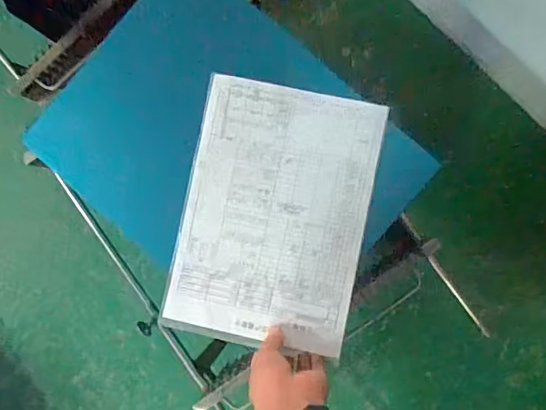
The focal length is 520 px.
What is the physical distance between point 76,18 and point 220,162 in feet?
1.080

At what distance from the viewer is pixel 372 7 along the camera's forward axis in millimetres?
931

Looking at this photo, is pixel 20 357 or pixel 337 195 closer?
pixel 337 195

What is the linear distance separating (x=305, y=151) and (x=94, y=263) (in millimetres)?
562

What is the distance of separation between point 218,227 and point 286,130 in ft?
0.465

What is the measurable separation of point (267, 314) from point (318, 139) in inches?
8.42

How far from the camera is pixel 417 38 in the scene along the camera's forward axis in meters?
0.943

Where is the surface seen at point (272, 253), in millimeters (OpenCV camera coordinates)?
(0, 58, 619)

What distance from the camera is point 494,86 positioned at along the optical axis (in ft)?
3.081

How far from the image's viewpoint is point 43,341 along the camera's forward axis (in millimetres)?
1037

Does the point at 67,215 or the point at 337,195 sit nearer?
the point at 337,195

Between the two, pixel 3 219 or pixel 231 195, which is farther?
pixel 3 219

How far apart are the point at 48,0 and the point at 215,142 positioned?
336 millimetres

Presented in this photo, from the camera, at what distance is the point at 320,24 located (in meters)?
0.928

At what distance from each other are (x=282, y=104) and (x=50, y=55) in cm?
39.0

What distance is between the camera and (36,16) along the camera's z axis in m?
0.730

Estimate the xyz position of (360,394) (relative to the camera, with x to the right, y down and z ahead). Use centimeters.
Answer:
(16.3, 35.5, 97.4)

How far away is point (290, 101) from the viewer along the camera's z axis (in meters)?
0.609

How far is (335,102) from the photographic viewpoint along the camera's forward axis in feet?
1.965

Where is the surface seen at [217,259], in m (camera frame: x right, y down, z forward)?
(-0.067, 0.066, 0.625)

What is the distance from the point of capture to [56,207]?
990 mm
